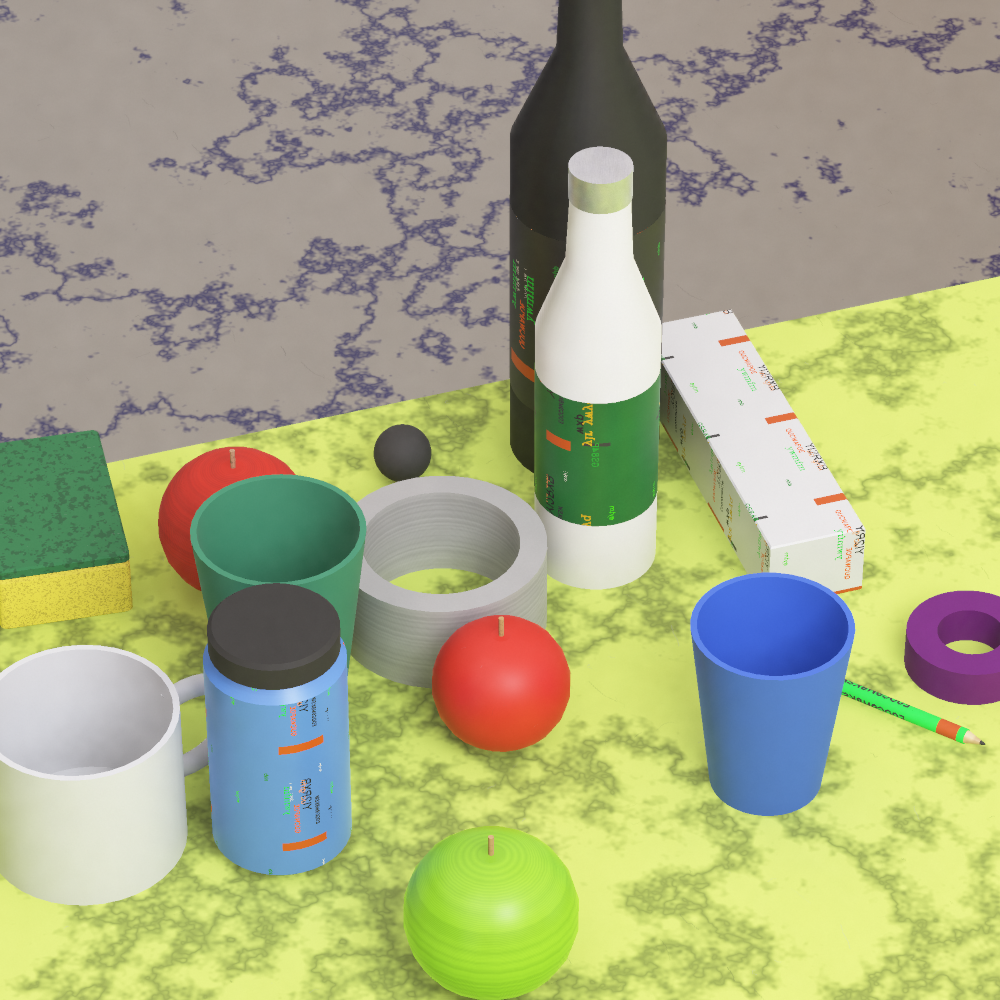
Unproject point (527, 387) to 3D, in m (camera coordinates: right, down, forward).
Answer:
(0.014, -0.056, 2.255)

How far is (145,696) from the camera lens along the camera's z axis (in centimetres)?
207.0

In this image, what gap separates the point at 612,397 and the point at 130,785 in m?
0.31

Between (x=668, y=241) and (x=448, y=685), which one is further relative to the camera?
(x=668, y=241)

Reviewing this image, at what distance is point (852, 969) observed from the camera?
79.28 inches

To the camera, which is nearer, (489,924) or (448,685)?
(489,924)

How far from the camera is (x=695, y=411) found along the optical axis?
2260 mm

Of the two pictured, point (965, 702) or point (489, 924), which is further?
point (965, 702)

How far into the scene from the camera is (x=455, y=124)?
156.49 inches

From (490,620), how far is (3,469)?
27.7cm

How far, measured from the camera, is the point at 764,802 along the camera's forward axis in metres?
2.08

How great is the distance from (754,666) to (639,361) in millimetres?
155

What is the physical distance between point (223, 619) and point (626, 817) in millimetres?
221

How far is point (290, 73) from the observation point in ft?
13.24

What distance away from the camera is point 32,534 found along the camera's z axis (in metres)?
2.19

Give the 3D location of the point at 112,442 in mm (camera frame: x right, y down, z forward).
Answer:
(-310, -46, 3629)

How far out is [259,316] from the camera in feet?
12.33
